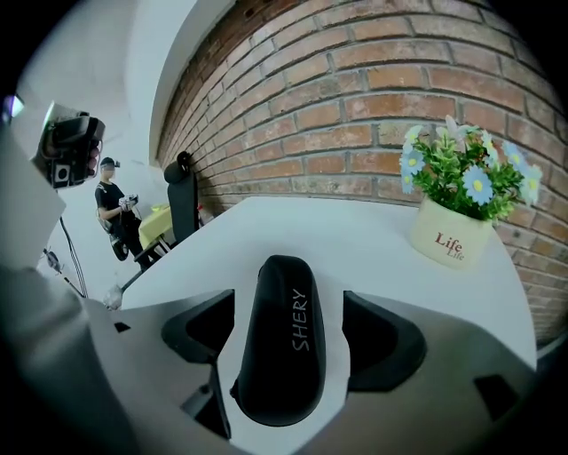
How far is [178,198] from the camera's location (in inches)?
31.29

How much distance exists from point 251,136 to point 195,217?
0.58 meters

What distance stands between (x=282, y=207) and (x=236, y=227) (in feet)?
0.49

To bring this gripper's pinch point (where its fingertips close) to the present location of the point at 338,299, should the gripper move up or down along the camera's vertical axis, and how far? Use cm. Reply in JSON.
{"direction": "down", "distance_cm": 3.6}

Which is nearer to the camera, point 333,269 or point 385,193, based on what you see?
point 333,269

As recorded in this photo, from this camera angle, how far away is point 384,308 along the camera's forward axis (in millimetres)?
61

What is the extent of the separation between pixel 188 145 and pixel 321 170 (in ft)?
2.89

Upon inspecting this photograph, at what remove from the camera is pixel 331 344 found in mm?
109

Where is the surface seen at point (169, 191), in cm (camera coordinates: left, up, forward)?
(95.2, 29.7, 88.7)

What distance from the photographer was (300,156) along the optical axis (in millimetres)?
353

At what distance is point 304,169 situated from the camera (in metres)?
0.37

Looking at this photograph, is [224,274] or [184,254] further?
[184,254]

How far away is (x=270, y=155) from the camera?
1.339 ft

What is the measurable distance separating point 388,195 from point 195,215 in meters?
0.90

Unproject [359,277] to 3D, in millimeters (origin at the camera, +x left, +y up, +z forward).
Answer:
(-104, -69, 165)

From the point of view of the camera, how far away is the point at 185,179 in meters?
0.71

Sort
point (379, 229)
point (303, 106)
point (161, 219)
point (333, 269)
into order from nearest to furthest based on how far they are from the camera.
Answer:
1. point (333, 269)
2. point (379, 229)
3. point (303, 106)
4. point (161, 219)

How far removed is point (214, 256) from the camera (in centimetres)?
28.9

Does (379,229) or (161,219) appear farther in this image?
(161,219)

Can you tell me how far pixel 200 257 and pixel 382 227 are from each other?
1.361 feet

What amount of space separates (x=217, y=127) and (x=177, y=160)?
43.8 cm

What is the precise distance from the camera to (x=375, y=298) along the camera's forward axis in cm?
7.4

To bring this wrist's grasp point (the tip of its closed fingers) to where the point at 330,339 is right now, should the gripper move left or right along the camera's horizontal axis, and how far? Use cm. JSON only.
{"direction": "right", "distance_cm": 5.6}

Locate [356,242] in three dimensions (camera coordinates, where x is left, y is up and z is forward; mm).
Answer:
(-128, -26, 221)

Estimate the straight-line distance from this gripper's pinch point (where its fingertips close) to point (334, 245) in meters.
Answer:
0.16

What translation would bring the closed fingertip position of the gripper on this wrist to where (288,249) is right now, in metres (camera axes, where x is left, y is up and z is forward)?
(-0.015, 0.012, 0.145)

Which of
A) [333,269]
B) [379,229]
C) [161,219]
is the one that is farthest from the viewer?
[161,219]
